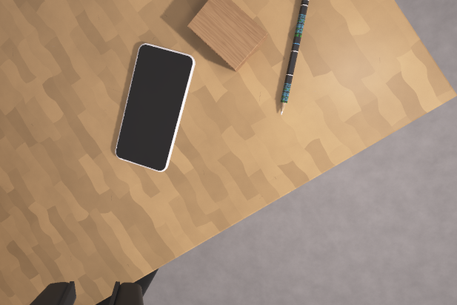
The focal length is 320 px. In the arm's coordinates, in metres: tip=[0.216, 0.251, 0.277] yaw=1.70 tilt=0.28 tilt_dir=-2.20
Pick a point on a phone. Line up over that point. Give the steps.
Phone: pixel (154, 106)
Where the gripper would land: (208, 152)
Offset right in the picture ≈ -0.071 m
Offset up in the picture ≈ 0.059 m
Picture right, in the arm's axes = (cos(yaw), sin(yaw)) = (cos(1.70), sin(1.70)) = (-0.129, 0.992)
Picture up, in the arm's axes = (-sin(yaw), cos(yaw)) = (-0.992, -0.129)
Move = offset right × picture right + offset up × picture up = -0.071 × (-0.129, 0.992) + 0.059 × (-0.992, -0.129) = (-0.049, -0.078) m
New position = tip + move = (0.216, 0.251) + (-0.049, -0.078) = (0.167, 0.173) m
Length of the move = √((-0.049)² + (-0.078)²) = 0.092 m
Lined up already (within 0.02 m)? 0.092 ≥ 0.02, so no
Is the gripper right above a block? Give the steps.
Block: pixel (227, 30)
Where the gripper would land: (208, 152)
Offset right in the picture ≈ 0.023 m
Offset up in the picture ≈ 0.148 m
Picture right, in the arm's axes = (cos(yaw), sin(yaw)) = (cos(1.70), sin(1.70)) = (-0.129, 0.992)
Picture up, in the arm's axes = (-sin(yaw), cos(yaw)) = (-0.992, -0.129)
Move = offset right × picture right + offset up × picture up = 0.023 × (-0.129, 0.992) + 0.148 × (-0.992, -0.129) = (-0.150, 0.004) m
New position = tip + move = (0.216, 0.251) + (-0.150, 0.004) = (0.066, 0.255) m
Length of the move = √((-0.150)² + 0.004²) = 0.150 m
Lined up (within 0.02 m)? 0.150 ≥ 0.02, so no
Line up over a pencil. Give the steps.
Pencil: pixel (295, 47)
Where the gripper would land: (208, 152)
Offset right in the picture ≈ 0.101 m
Offset up in the picture ≈ 0.132 m
Picture right, in the arm's axes = (cos(yaw), sin(yaw)) = (cos(1.70), sin(1.70)) = (-0.129, 0.992)
Picture up, in the arm's axes = (-sin(yaw), cos(yaw)) = (-0.992, -0.129)
Move = offset right × picture right + offset up × picture up = 0.101 × (-0.129, 0.992) + 0.132 × (-0.992, -0.129) = (-0.144, 0.083) m
New position = tip + move = (0.216, 0.251) + (-0.144, 0.083) = (0.072, 0.334) m
Length of the move = √((-0.144)² + 0.083²) = 0.166 m
Lined up already (within 0.02 m)? 0.166 ≥ 0.02, so no
